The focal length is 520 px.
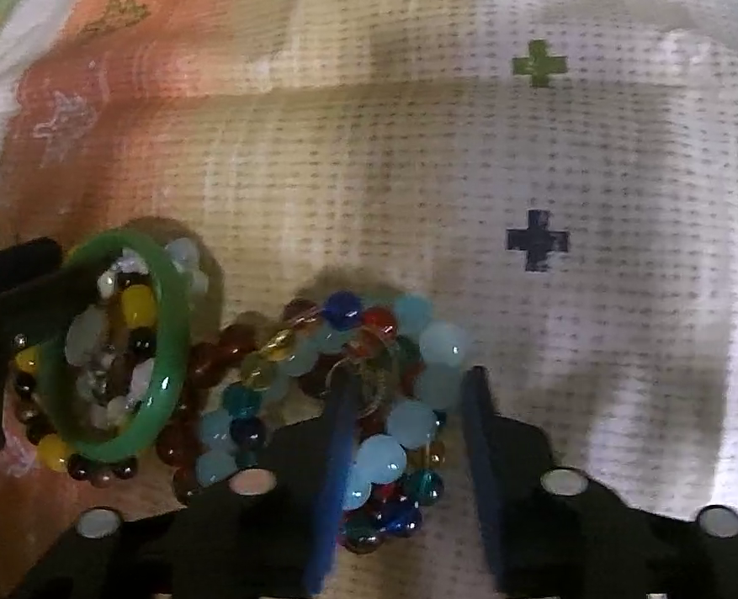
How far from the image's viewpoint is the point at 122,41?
0.617ft

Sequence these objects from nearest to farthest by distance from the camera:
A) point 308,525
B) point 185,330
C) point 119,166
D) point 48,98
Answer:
point 308,525 < point 185,330 < point 119,166 < point 48,98

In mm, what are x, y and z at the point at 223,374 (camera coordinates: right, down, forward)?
(-42, 22, 143)

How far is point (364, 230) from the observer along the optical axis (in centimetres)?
14.2

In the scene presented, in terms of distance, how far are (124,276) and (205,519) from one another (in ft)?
0.36

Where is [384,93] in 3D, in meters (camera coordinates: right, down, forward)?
(0.004, -0.062, 0.149)

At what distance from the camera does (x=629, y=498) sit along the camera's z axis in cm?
10.9

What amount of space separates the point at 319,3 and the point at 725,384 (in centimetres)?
17.7

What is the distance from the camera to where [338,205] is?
0.14 meters

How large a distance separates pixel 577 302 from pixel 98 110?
19.1cm

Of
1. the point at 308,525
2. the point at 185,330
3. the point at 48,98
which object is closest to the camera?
the point at 308,525

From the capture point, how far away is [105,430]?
0.15 meters

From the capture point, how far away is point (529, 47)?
13.8 centimetres

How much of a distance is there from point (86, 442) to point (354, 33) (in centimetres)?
16.1

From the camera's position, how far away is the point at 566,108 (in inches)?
5.17

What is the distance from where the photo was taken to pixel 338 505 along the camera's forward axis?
0.08 meters

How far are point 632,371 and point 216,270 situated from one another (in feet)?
0.39

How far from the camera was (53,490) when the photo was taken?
15.3 centimetres

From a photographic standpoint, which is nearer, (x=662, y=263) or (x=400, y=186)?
(x=662, y=263)

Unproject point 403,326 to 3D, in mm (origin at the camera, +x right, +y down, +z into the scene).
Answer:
(9, 7, 129)

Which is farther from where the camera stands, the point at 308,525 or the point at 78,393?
the point at 78,393

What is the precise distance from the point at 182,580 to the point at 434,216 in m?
0.11

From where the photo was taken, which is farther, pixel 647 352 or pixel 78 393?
pixel 78 393
